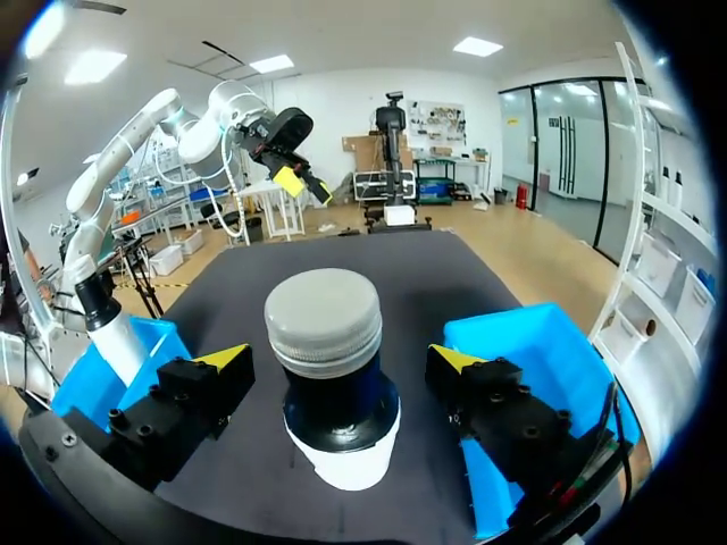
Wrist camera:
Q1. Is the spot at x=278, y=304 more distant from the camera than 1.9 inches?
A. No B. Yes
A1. B

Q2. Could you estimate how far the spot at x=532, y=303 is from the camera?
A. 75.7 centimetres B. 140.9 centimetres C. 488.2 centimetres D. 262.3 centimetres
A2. B

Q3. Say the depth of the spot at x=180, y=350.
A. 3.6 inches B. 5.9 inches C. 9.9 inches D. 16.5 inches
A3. C

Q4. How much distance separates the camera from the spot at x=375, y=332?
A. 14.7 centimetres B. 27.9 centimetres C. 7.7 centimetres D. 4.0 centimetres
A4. C

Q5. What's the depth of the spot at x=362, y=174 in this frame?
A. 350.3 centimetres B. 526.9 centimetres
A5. A

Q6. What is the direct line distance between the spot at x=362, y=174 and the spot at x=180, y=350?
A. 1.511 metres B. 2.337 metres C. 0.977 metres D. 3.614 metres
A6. D

